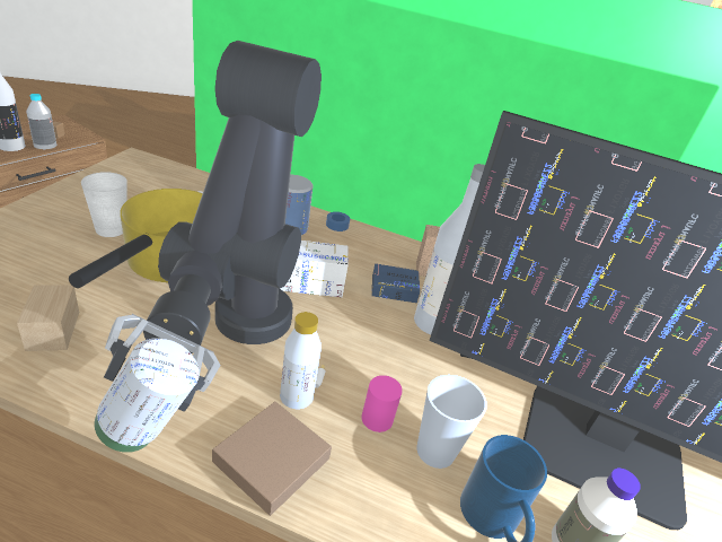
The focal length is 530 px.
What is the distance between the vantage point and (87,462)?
4.486 ft

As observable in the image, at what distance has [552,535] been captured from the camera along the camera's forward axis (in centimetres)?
64.4

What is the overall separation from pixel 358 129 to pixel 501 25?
42.6cm

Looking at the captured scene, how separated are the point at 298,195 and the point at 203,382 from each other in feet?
1.65

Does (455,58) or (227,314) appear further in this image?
(455,58)

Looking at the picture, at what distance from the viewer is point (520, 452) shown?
2.101ft

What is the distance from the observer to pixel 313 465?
2.117ft

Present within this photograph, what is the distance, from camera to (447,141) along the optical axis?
4.334 ft

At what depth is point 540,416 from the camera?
0.79 m

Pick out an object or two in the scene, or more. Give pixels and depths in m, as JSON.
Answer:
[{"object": "bottle", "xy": [600, 509], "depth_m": 0.569}, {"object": "mug", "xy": [499, 500], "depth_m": 0.592}]

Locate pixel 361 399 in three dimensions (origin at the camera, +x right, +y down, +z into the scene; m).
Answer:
(0.001, 0.188, 0.773)

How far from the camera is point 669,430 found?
2.293 feet

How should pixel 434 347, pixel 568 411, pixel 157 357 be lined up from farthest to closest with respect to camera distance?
pixel 434 347 → pixel 568 411 → pixel 157 357

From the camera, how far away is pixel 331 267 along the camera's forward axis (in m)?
0.92

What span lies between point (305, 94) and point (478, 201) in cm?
25.1

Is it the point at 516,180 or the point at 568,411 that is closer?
the point at 516,180

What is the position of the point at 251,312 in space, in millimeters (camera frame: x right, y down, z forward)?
(-171, 64, 817)

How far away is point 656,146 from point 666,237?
70.5 cm
